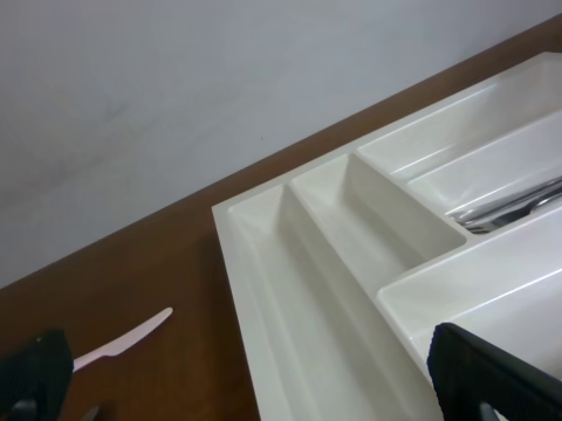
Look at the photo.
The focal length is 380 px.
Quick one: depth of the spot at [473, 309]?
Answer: ~0.284 meters
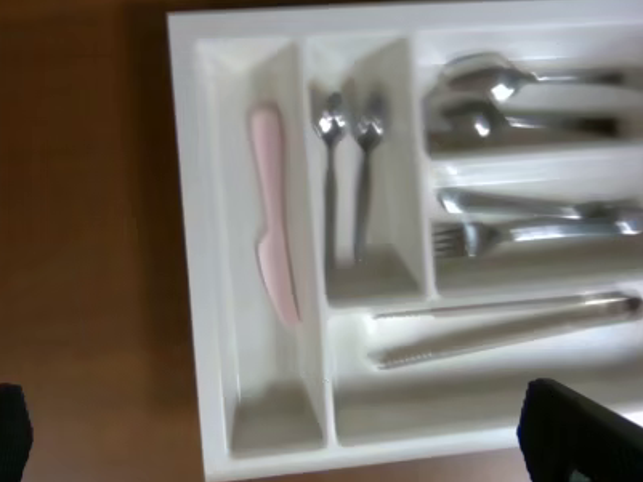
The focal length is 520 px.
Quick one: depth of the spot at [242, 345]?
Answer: ~0.417 meters
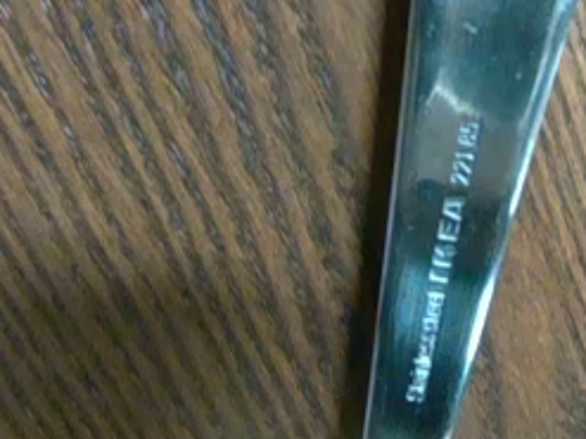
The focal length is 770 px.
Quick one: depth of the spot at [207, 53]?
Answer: ~0.082 meters
